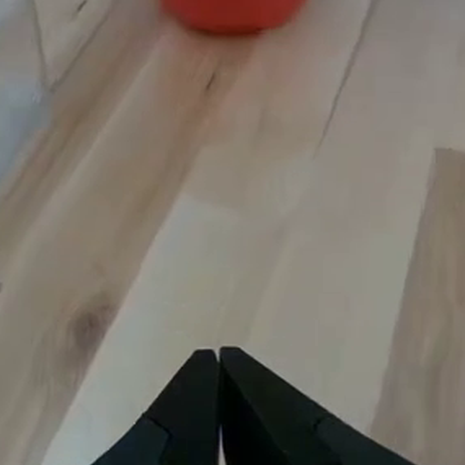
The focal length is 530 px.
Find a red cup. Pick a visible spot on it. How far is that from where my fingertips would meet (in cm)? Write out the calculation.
Where the fingertips would meet: pixel (215, 372), depth: about 11.0 cm
Red cup: pixel (221, 5), depth: about 22.8 cm
Forward = object depth - fingertip depth = 22.8 - 11.0 = 11.8 cm
Right of the fingertips: about 1.4 cm
Down from the fingertips: about -13.8 cm
Total distance = sqrt(forward^2 + right^2 + down^2) = sqrt(11.8^2 + 1.4^2 + (-13.8)^2) = 18.2 cm
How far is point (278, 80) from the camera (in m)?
0.228
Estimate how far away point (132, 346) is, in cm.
17.1
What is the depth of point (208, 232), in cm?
19.2
